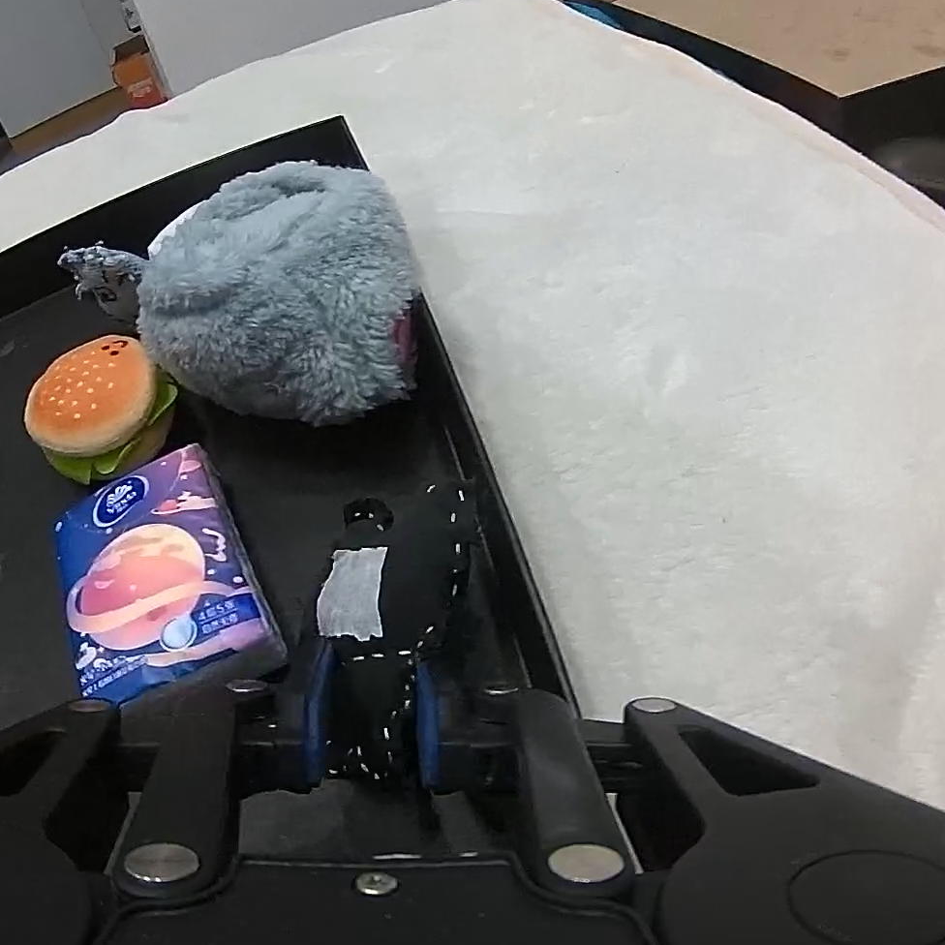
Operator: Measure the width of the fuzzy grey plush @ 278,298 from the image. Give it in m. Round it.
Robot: Just about 0.07 meters.
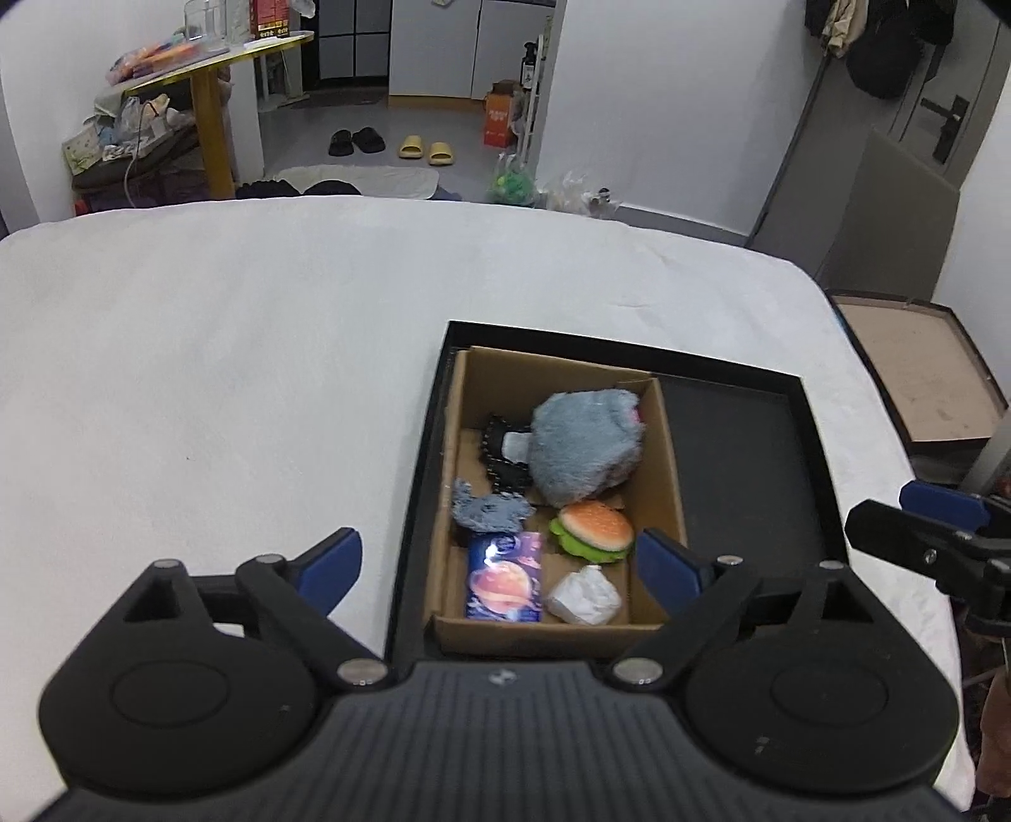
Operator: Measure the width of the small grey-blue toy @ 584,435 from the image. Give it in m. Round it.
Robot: Just about 0.08 meters.
